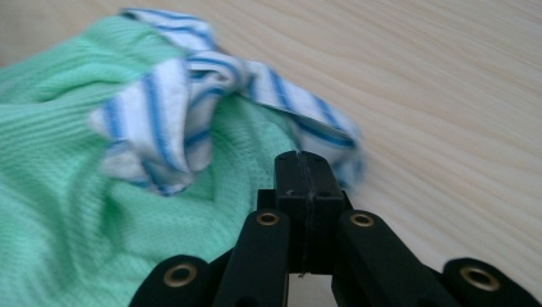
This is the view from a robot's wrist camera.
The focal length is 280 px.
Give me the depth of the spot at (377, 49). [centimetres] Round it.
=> 17cm
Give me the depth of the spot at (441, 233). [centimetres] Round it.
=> 12cm
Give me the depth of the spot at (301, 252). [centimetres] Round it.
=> 8cm
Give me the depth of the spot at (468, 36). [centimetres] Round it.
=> 18cm
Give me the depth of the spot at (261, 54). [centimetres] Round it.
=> 17cm
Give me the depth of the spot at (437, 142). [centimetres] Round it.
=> 14cm
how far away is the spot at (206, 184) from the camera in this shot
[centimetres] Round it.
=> 10cm
